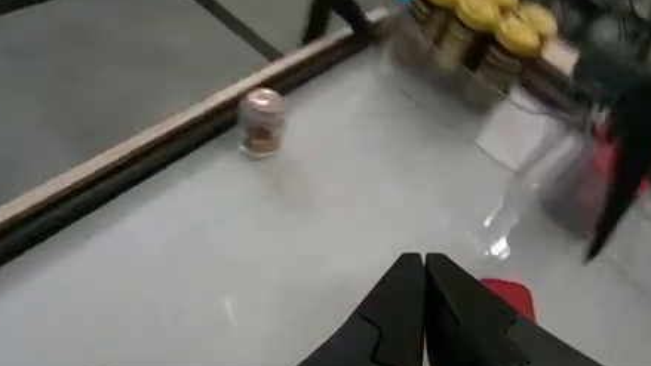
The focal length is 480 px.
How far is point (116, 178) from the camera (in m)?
0.392
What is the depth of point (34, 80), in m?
1.434
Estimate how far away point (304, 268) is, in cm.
41.0
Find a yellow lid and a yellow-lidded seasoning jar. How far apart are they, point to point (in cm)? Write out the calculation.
Yellow lid: at (476, 12), depth ≈ 52.1 cm
Yellow-lidded seasoning jar: at (463, 42), depth ≈ 54.1 cm
Gap across the image ≈ 2.9 cm
Depth gap = 54.1 − 52.1 = 2.0 cm
Total distance = √(gap across the image² + depth gap²) = √(2.9² + 2.0²) = 3.5 cm
